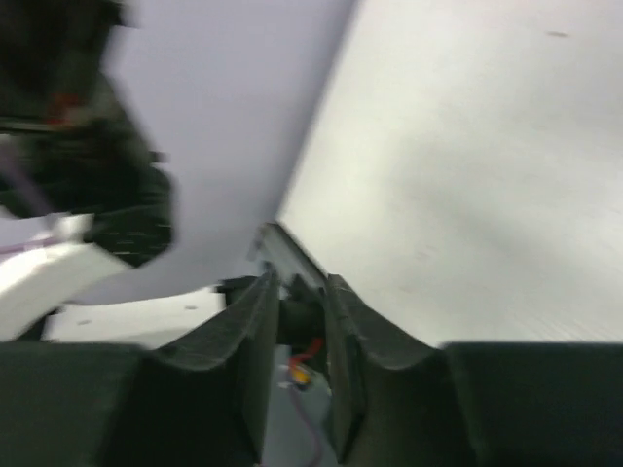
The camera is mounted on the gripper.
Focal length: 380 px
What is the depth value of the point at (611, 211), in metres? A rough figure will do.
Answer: 0.27 m
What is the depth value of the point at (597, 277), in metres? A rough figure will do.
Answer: 0.27 m
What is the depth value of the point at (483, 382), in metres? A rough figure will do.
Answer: 0.03 m
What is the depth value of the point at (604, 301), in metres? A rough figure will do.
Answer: 0.27 m
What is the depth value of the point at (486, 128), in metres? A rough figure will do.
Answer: 0.38 m
